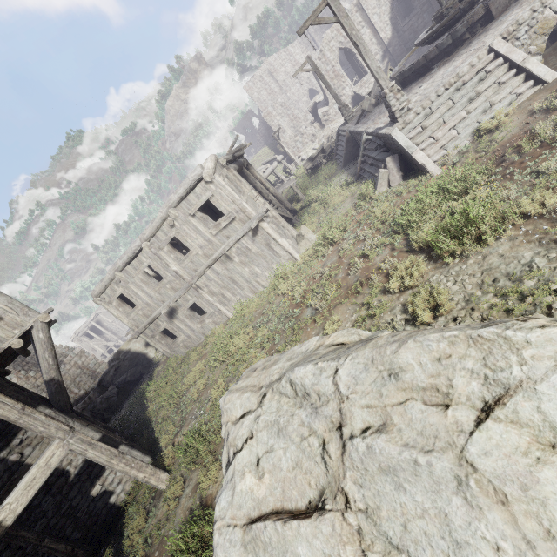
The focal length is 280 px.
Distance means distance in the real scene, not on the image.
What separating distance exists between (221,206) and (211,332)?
6.69 m

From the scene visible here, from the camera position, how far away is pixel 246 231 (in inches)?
471

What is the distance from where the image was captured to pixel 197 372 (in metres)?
11.9

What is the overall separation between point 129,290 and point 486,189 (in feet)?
48.0

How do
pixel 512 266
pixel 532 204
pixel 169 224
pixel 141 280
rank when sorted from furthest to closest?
pixel 141 280 → pixel 169 224 → pixel 532 204 → pixel 512 266

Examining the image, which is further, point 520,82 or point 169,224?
point 169,224

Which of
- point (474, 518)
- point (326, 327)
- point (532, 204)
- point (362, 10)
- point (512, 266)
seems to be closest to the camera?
point (474, 518)

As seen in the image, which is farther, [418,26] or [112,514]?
[418,26]

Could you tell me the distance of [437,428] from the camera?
2264mm

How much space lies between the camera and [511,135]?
7660mm

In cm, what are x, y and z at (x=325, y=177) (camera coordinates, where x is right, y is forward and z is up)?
(329, 1969, 711)

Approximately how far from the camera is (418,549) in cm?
214

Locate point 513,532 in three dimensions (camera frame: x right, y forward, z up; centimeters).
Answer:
(150, 178, -162)

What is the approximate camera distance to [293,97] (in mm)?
48281

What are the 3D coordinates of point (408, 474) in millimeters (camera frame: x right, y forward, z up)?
(1048, 2244, -1581)

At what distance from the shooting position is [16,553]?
24.6 feet

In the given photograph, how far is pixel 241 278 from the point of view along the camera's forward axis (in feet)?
43.0

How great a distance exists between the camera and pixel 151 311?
46.9 feet

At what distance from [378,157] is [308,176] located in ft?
43.6

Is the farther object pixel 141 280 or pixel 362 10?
pixel 362 10

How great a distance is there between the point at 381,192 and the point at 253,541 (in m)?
11.2

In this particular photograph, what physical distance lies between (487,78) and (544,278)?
26.9ft

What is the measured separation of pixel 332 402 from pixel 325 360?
0.50m
